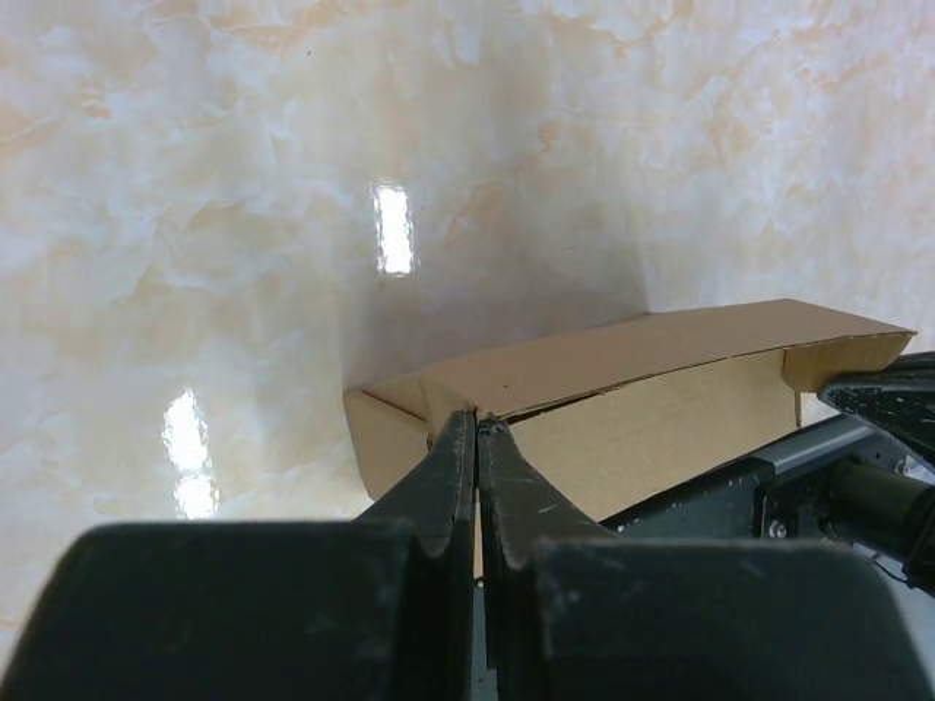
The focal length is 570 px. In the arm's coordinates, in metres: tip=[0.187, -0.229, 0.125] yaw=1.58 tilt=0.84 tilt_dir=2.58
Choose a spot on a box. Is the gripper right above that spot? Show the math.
Box: pixel (621, 409)
Going straight down, the gripper lands at: (428, 397)
Gap right in the image ≈ 0.074 m
Gap up in the image ≈ -0.014 m
Image right, in the arm's axes = (cos(yaw), sin(yaw)) = (cos(1.58), sin(1.58)) = (-0.009, 1.000)
Image up, in the arm's axes = (-sin(yaw), cos(yaw)) = (-1.000, -0.009)
Move = gap right × image right + gap up × image up = 0.074 × (-0.009, 1.000) + (-0.014) × (-1.000, -0.009) = (0.013, 0.074) m
Target = tip + move = (0.187, -0.229) + (0.013, 0.074) = (0.200, -0.155) m
Length of the move = √(0.013² + 0.074²) = 0.075 m
Lined up (within 0.02 m)? 0.075 ≥ 0.02, so no
